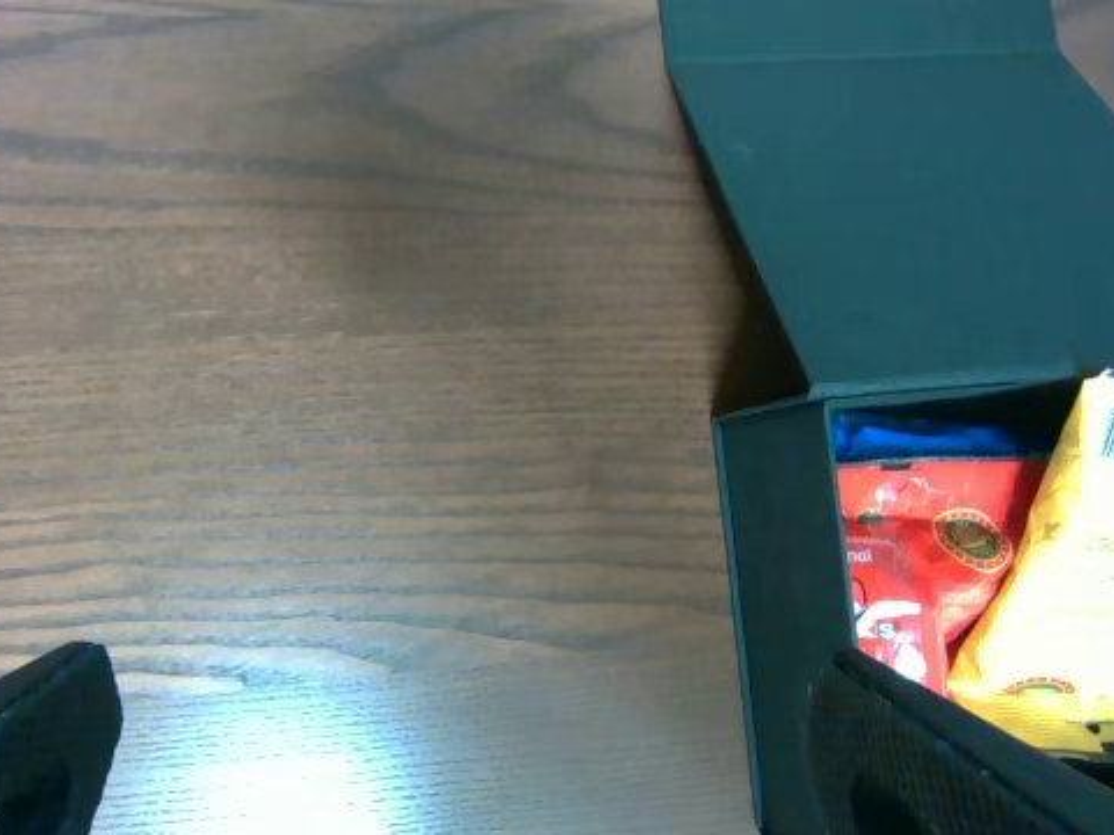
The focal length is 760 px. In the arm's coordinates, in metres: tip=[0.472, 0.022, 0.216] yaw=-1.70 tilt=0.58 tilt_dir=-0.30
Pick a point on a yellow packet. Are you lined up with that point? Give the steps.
Yellow packet: pixel (1071, 673)
Where the gripper would land: (394, 560)
Gap right in the picture ≈ 0.257 m
Gap up in the picture ≈ -0.038 m
Picture right, in the arm's axes = (cos(yaw), sin(yaw)) = (cos(-1.70), sin(-1.70)) = (-0.129, -0.992)
Picture up, in the arm's axes = (-sin(yaw), cos(yaw)) = (0.992, -0.129)
Move = gap right × picture right + gap up × picture up = 0.257 × (-0.129, -0.992) + (-0.038) × (0.992, -0.129) = (-0.071, -0.250) m
New position = tip + move = (0.472, 0.022) + (-0.071, -0.250) = (0.401, -0.228) m
Distance to move = √((-0.071)² + (-0.250)²) = 0.260 m
Lined up (within 0.02 m)? 0.260 ≥ 0.02, so no
